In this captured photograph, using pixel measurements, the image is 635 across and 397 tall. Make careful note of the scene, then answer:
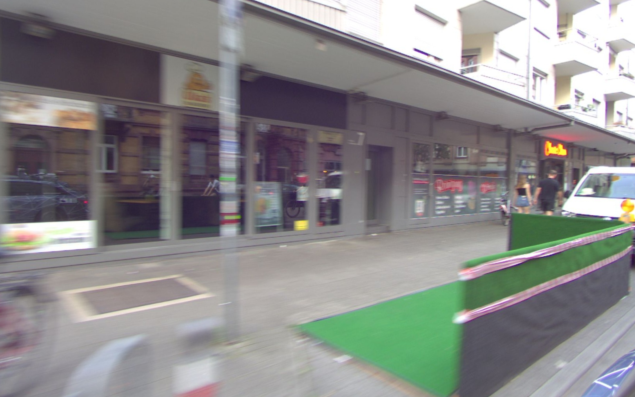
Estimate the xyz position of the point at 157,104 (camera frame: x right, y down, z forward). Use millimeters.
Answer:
(-2603, -1473, 6165)

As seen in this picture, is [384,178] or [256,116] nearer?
[256,116]

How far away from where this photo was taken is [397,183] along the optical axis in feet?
34.6

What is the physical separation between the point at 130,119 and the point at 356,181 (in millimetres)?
6501

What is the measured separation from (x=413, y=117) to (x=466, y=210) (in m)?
4.01

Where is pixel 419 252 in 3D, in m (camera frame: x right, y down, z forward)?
(2.03, 1.03, 7.95)

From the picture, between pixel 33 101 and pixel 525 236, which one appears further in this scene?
pixel 525 236

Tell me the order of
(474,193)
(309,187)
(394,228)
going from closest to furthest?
(309,187)
(394,228)
(474,193)

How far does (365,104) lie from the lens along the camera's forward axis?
9587 millimetres

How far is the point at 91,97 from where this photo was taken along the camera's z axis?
551 cm

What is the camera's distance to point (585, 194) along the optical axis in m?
8.81

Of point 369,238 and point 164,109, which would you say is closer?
point 164,109

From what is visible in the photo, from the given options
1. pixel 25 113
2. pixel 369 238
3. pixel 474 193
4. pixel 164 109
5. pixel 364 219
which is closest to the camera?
pixel 25 113

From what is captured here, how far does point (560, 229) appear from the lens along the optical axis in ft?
22.0

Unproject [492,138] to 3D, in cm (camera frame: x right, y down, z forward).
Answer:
(623, -206, 1423)

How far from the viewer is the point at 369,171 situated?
11373 millimetres

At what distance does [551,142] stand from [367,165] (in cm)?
1143

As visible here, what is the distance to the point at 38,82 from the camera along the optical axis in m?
5.04

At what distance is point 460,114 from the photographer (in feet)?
41.5

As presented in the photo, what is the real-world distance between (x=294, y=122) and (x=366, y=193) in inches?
108

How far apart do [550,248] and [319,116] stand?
4.91m

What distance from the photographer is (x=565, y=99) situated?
18611 millimetres

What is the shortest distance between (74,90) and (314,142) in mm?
6132
